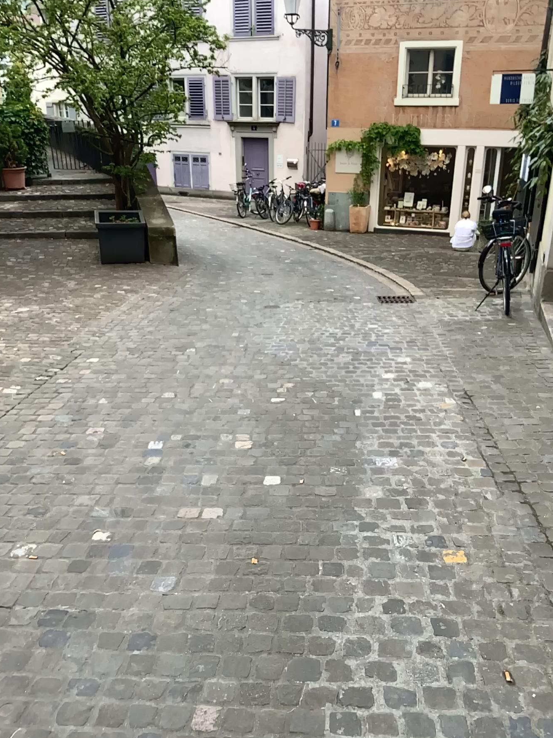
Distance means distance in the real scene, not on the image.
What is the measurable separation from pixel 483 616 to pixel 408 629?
10.6 inches

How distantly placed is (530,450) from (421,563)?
126 centimetres

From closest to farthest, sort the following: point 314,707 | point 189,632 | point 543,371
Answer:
point 314,707 → point 189,632 → point 543,371

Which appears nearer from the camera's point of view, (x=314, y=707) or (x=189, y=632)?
(x=314, y=707)

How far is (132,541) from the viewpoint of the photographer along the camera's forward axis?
2751 mm

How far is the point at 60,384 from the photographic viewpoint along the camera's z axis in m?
4.66

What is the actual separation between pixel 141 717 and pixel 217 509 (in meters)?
1.16

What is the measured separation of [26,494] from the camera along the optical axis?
10.4ft

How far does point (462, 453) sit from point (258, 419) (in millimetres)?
1195

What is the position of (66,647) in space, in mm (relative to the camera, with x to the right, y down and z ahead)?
(-673, 896, 2161)

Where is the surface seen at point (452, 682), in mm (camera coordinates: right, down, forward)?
(520, 926, 1978)

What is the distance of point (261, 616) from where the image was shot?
2285 millimetres

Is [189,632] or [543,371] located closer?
[189,632]

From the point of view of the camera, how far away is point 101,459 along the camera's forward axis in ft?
11.5

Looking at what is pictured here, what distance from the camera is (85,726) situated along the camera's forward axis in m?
1.86

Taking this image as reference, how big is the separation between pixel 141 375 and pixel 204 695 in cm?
308

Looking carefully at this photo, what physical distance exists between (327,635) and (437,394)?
7.92ft

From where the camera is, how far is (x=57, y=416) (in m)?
4.11

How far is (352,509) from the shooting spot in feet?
9.71

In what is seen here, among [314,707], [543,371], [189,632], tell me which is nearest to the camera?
[314,707]

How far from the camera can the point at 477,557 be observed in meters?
2.58

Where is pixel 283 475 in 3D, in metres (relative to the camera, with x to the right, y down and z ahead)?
(0.03, 0.52, 3.29)
